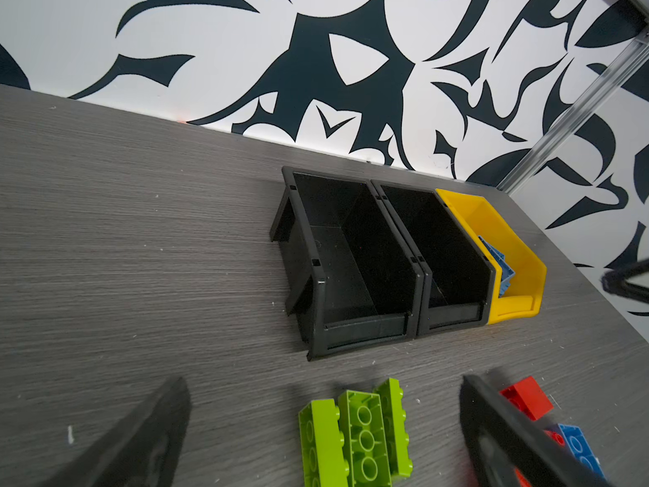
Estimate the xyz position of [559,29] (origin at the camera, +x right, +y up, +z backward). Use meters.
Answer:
(0.484, 0.414, -0.574)

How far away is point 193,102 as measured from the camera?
1.471ft

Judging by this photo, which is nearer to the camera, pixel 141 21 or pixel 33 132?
pixel 33 132

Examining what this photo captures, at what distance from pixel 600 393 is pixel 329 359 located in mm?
412

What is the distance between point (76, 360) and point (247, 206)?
0.22m

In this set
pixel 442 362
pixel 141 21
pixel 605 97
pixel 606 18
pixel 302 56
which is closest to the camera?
pixel 442 362

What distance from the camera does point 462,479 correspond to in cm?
25.3

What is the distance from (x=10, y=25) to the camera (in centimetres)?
32.5

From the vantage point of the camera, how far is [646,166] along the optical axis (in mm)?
639

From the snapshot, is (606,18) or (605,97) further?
(605,97)

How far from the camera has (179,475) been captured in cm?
18.1

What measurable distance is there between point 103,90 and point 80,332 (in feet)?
1.19

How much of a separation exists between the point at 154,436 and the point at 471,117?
0.78 meters

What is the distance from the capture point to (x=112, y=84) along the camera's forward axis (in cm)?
39.7

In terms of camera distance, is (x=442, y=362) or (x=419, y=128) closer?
(x=442, y=362)

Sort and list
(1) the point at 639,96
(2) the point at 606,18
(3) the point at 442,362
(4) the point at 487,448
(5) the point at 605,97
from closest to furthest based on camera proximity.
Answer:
(4) the point at 487,448 < (3) the point at 442,362 < (2) the point at 606,18 < (1) the point at 639,96 < (5) the point at 605,97

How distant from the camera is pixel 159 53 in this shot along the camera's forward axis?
0.39 metres

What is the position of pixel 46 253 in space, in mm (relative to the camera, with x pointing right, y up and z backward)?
(-235, -8, -231)

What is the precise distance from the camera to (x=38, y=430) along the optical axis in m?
0.17

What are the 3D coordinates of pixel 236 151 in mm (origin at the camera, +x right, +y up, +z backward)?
(-138, 137, -434)

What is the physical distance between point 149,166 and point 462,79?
610 mm

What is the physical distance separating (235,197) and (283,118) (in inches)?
8.90

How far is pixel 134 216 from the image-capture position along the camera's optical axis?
286 mm
